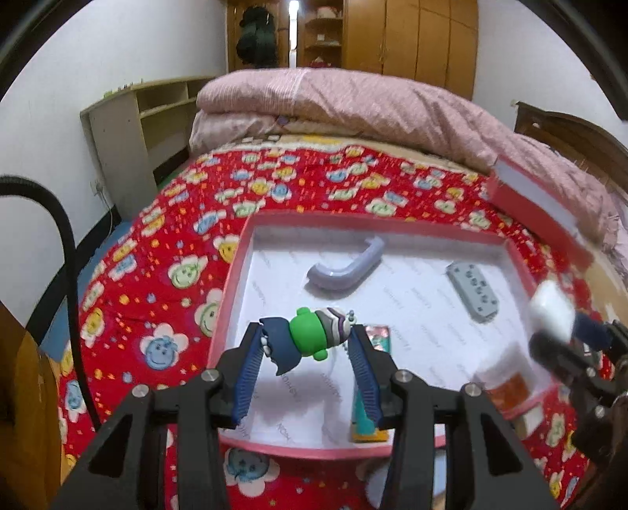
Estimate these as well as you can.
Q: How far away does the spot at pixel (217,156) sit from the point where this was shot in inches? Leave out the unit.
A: 17.1
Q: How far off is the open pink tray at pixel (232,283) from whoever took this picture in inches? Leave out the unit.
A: 6.4
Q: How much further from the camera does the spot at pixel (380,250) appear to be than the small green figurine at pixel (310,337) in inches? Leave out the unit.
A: 3.5
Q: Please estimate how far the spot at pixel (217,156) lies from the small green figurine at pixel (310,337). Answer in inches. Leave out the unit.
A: 17.9
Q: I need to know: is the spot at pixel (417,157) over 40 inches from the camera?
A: No.
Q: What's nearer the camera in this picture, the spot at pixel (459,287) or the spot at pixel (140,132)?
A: spot at pixel (459,287)
